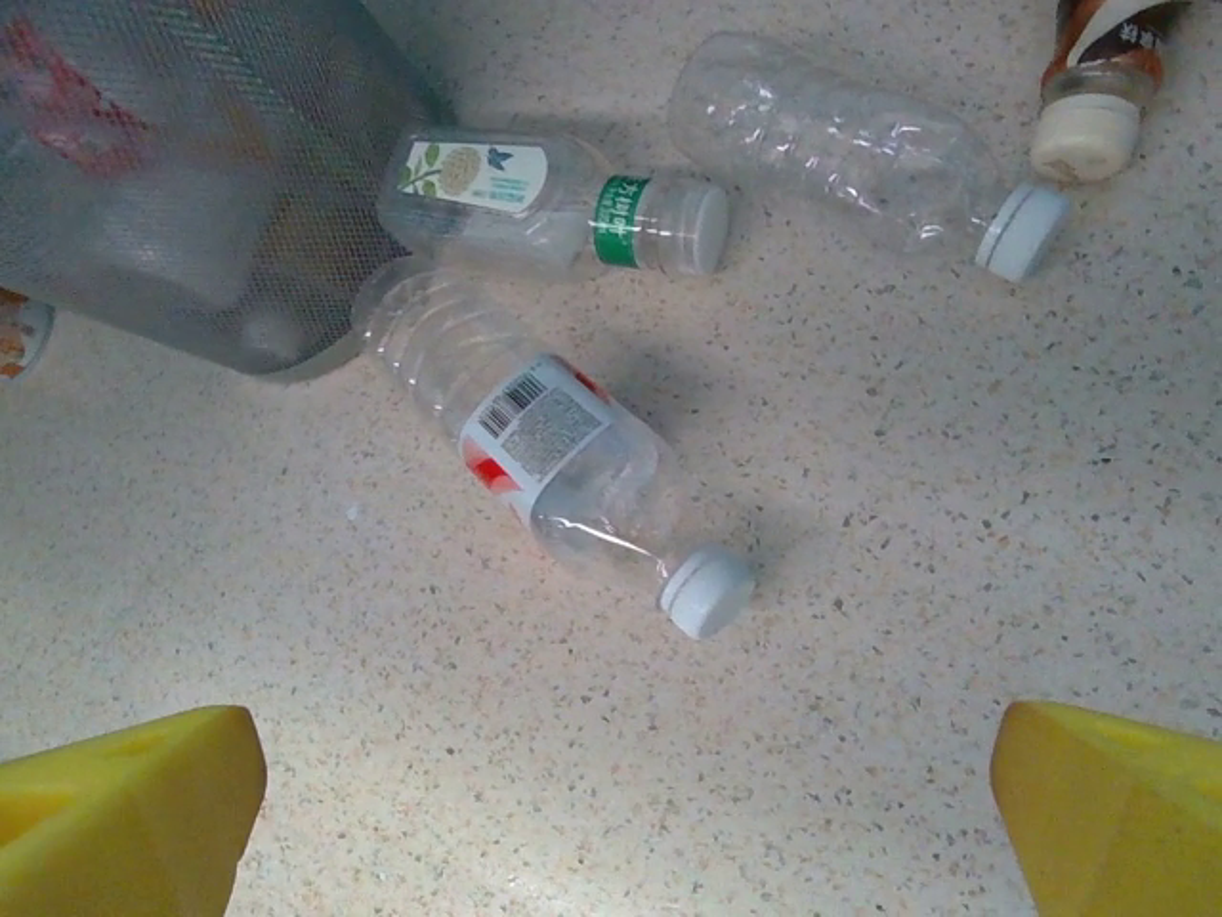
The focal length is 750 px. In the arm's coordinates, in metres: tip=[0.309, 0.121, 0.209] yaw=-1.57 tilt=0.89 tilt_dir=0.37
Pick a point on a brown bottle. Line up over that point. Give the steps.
Brown bottle: pixel (1106, 65)
Going straight down, the gripper lands at: (857, 738)
Error right in the image ≈ 0.114 m
Error up in the image ≈ 0.216 m
Image right, in the arm's axes = (cos(yaw), sin(yaw)) = (cos(-1.57), sin(-1.57)) = (0.001, -1.000)
Image up, in the arm's axes = (-sin(yaw), cos(yaw)) = (1.000, 0.001)
Move = error right × image right + error up × image up = 0.114 × (0.001, -1.000) + 0.216 × (1.000, 0.001) = (0.216, -0.114) m
New position = tip + move = (0.309, 0.121) + (0.216, -0.114) = (0.525, 0.007) m
Distance to move = √(0.216² + (-0.114)²) = 0.244 m
Lined up already (within 0.02 m)? 0.244 ≥ 0.02, so no
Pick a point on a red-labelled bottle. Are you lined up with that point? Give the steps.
Red-labelled bottle: pixel (564, 461)
Going straight down, the gripper lands at: (857, 738)
Error right in the image ≈ -0.083 m
Error up in the image ≈ 0.096 m
Image right, in the arm's axes = (cos(yaw), sin(yaw)) = (cos(-1.57), sin(-1.57)) = (0.001, -1.000)
Image up, in the arm's axes = (-sin(yaw), cos(yaw)) = (1.000, 0.001)
Move = error right × image right + error up × image up = -0.083 × (0.001, -1.000) + 0.096 × (1.000, 0.001) = (0.096, 0.083) m
New position = tip + move = (0.309, 0.121) + (0.096, 0.083) = (0.405, 0.204) m
Distance to move = √(0.096² + 0.083²) = 0.127 m
Lined up (within 0.02 m)? 0.127 ≥ 0.02, so no
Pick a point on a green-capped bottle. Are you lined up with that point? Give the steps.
Green-capped bottle: pixel (545, 201)
Going straight down, the gripper lands at: (857, 738)
Error right in the image ≈ -0.097 m
Error up in the image ≈ 0.221 m
Image right, in the arm's axes = (cos(yaw), sin(yaw)) = (cos(-1.57), sin(-1.57)) = (0.001, -1.000)
Image up, in the arm's axes = (-sin(yaw), cos(yaw)) = (1.000, 0.001)
Move = error right × image right + error up × image up = -0.097 × (0.001, -1.000) + 0.221 × (1.000, 0.001) = (0.221, 0.097) m
New position = tip + move = (0.309, 0.121) + (0.221, 0.097) = (0.530, 0.218) m
Distance to move = √(0.221² + 0.097²) = 0.241 m
Lined up (within 0.02 m)? 0.241 ≥ 0.02, so no
